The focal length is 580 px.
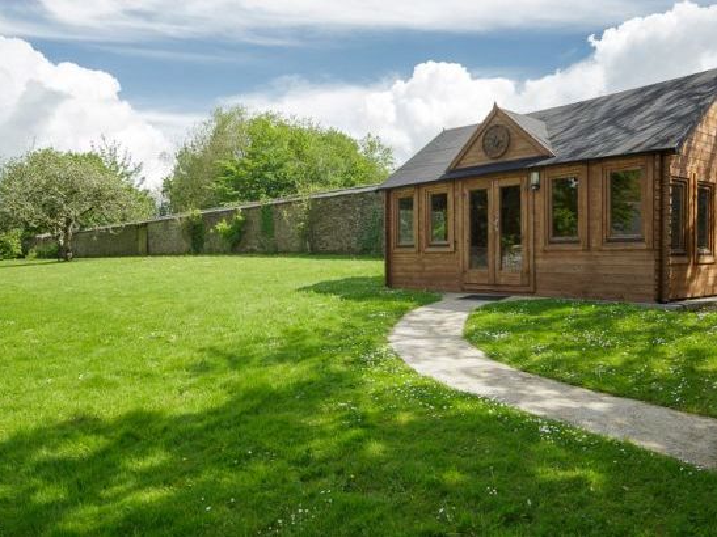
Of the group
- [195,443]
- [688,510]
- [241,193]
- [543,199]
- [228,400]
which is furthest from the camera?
[241,193]

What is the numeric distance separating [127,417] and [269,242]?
3019 centimetres

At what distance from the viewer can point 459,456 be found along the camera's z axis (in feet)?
17.2

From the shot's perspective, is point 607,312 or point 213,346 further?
point 607,312

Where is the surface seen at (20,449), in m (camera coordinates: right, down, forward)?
(-3.53, 1.90, 6.03)

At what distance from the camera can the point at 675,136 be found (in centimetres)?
1222

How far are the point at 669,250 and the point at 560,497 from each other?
9696mm

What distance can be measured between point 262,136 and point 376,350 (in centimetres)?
5790

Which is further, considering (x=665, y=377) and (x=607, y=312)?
(x=607, y=312)

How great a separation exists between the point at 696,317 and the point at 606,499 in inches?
296

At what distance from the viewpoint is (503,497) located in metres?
4.49

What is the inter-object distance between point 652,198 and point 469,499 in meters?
10.2

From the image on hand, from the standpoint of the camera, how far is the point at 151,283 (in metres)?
19.1

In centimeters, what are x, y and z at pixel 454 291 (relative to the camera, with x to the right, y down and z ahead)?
(267, 64, 1635)

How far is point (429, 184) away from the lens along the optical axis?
54.8 feet

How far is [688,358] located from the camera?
26.3ft

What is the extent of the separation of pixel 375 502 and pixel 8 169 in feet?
136

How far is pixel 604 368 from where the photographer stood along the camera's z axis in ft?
25.5

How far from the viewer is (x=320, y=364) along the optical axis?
27.3ft

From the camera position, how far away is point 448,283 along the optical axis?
16521 mm

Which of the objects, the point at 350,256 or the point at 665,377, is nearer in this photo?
the point at 665,377

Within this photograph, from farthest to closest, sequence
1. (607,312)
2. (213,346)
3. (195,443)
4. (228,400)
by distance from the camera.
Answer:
1. (607,312)
2. (213,346)
3. (228,400)
4. (195,443)

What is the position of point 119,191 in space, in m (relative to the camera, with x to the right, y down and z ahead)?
(-15.77, -5.07, 38.26)
